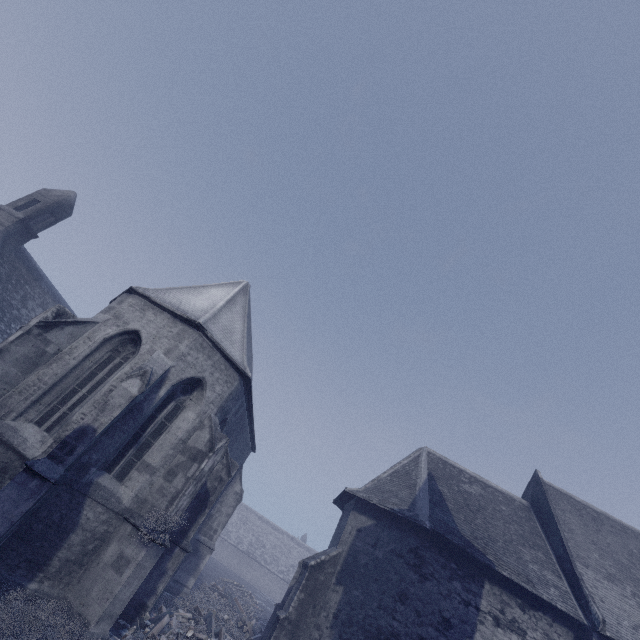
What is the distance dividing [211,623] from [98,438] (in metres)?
10.5

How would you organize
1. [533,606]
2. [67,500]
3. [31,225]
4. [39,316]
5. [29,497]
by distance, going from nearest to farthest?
[29,497] → [67,500] → [39,316] → [533,606] → [31,225]

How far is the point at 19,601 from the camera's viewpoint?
6.88 metres

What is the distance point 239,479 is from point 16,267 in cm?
1723

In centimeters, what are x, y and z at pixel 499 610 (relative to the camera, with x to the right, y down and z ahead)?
(643, 1041, 1147)

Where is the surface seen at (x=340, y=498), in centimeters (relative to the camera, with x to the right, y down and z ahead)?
(105, 913, 1638)

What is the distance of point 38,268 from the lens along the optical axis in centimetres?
2003

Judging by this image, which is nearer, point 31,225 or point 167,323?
point 167,323

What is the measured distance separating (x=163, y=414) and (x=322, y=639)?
9.99m

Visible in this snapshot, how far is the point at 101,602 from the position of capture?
7.57 m

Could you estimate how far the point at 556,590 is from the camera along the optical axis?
12.0 metres

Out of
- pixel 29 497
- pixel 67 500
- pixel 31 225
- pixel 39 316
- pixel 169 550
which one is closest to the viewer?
pixel 29 497

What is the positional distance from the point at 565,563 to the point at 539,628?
124 inches

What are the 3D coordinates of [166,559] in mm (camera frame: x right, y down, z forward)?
(-5115, 7981, 10664)

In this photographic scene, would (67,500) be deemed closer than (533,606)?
Yes

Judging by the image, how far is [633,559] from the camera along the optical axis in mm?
14648

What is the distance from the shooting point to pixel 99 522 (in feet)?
27.8

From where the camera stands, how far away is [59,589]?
7840mm

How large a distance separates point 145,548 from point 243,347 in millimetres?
6956

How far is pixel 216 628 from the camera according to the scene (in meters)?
13.2

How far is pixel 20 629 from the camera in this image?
6.03 m

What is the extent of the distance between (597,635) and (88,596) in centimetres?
1592

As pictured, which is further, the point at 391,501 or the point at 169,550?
the point at 391,501
